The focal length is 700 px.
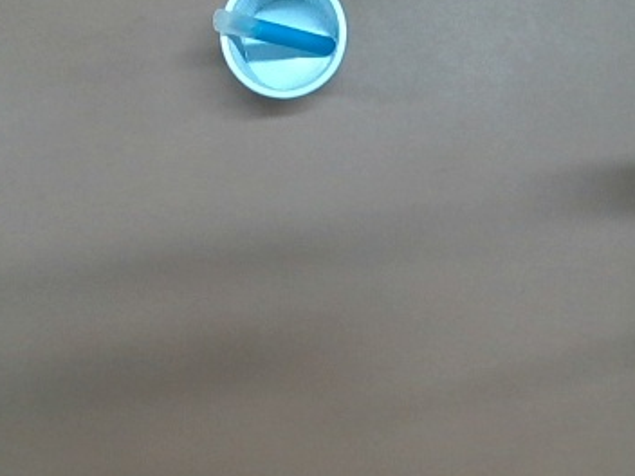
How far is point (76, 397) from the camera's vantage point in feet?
2.111

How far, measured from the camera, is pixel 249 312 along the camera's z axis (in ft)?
2.061

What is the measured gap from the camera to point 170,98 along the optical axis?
1.969 ft

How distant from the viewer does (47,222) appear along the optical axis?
618 millimetres

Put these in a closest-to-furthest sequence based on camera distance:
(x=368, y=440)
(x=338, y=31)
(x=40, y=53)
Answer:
(x=338, y=31)
(x=40, y=53)
(x=368, y=440)

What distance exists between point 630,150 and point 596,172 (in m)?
0.033

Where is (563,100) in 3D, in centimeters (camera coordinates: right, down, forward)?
(20.7, -11.6, 59.5)

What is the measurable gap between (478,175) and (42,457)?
1.582ft

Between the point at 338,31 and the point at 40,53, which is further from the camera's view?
the point at 40,53

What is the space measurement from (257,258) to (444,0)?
0.887 feet

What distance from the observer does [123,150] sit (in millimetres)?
607

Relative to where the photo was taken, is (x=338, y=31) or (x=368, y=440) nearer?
(x=338, y=31)

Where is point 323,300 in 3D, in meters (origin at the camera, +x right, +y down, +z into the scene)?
(0.005, 0.056, 0.625)

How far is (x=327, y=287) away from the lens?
24.55 inches

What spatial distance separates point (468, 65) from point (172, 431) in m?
0.423

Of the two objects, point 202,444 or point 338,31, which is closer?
point 338,31

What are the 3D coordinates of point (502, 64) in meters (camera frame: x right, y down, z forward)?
(0.155, -0.146, 0.592)

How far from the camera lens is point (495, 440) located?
643 mm

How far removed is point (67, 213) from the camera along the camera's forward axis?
2.023 ft

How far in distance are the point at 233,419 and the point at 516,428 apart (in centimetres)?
26.1

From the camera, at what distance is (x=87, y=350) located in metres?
0.636

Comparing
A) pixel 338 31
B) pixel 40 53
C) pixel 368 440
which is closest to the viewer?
pixel 338 31

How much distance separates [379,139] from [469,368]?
8.71 inches
